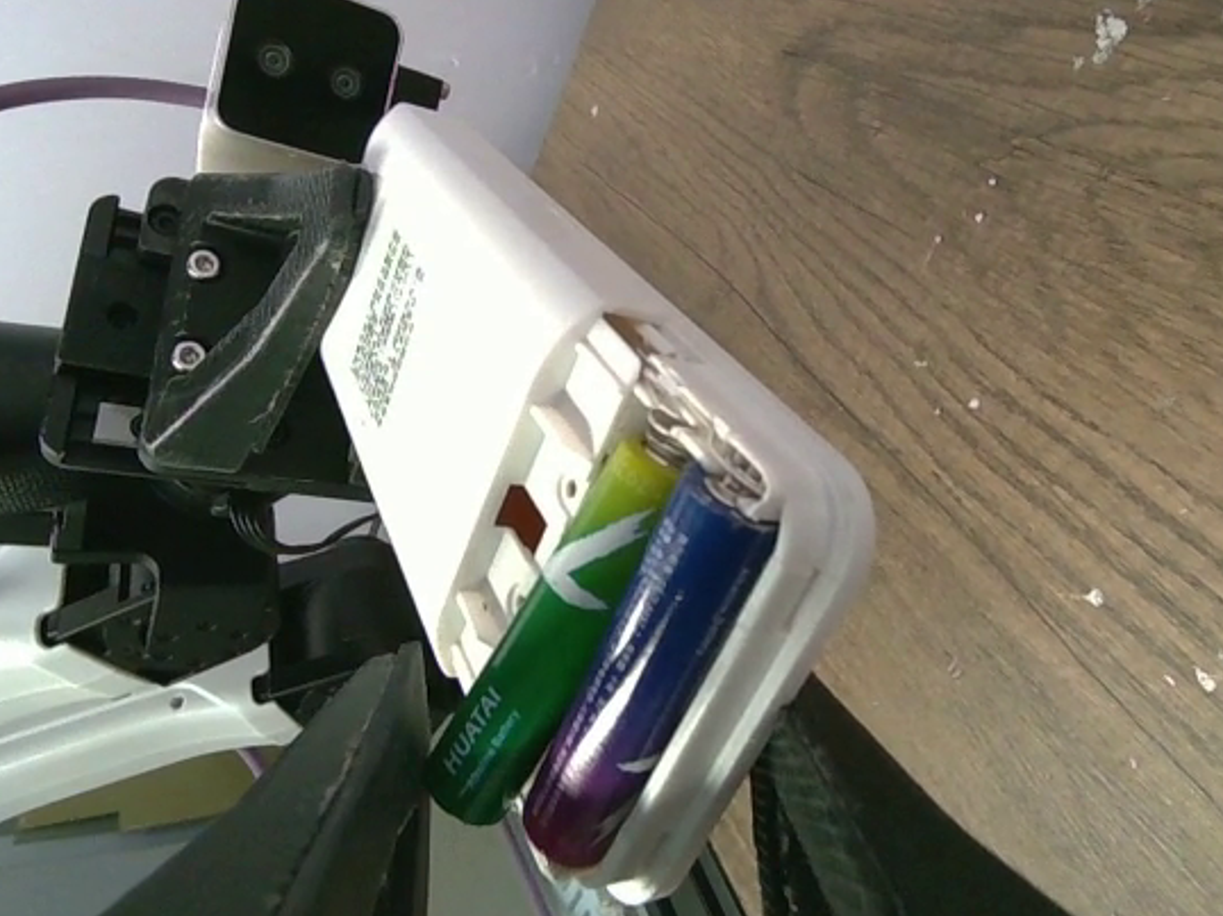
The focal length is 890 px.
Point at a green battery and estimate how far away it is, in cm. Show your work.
Pixel: (503, 728)
Endpoints: (451, 814), (671, 443)
Size in pixels = sqrt((671 - 451)^2 + (814 - 443)^2) = 431 px
True size: about 4.4 cm
Depth = focal length * true size / size in pixels = 890 * 4.4 / 431 = 9.1 cm
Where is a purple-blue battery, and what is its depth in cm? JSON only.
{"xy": [710, 548], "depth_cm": 7.5}
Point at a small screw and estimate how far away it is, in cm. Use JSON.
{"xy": [203, 264], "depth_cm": 19.2}
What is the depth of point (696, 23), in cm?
44.9
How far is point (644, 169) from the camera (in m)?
0.476
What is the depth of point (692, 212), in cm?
43.3
